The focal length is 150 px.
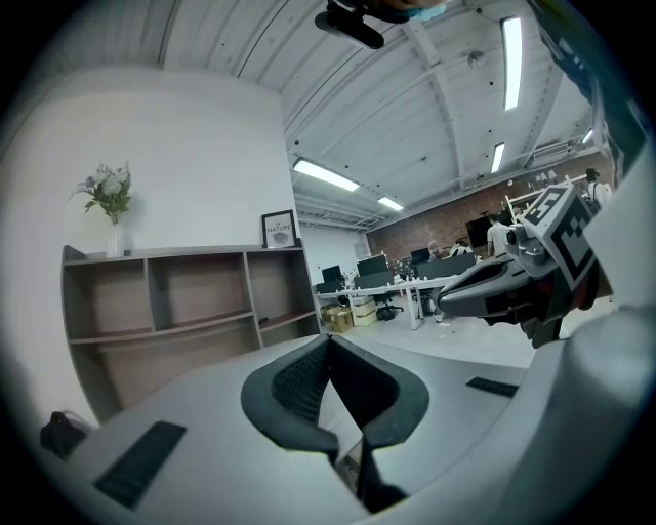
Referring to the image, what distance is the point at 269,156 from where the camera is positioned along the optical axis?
2.681ft

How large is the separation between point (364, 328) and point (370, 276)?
106.8 centimetres

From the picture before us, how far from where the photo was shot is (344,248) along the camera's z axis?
5.049 meters

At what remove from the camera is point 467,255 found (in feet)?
5.456

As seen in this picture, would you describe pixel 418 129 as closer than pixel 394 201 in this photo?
Yes

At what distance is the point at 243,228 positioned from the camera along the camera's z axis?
0.651 metres

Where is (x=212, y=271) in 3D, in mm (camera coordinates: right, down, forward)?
(-463, 33, 534)

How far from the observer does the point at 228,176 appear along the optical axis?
0.629 metres

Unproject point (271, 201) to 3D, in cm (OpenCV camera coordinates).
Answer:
(-31.0, -33.4, 77.8)

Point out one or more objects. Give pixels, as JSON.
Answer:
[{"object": "shelf", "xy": [185, 307]}]

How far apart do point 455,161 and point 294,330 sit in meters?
4.297

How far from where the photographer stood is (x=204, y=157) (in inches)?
21.63

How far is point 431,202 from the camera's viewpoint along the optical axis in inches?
167.29

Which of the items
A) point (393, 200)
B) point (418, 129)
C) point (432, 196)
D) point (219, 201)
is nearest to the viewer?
point (219, 201)

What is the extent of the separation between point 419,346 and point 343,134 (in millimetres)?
3020

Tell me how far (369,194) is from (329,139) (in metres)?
1.842

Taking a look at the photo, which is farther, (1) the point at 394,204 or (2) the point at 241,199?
(1) the point at 394,204

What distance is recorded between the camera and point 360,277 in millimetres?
2947
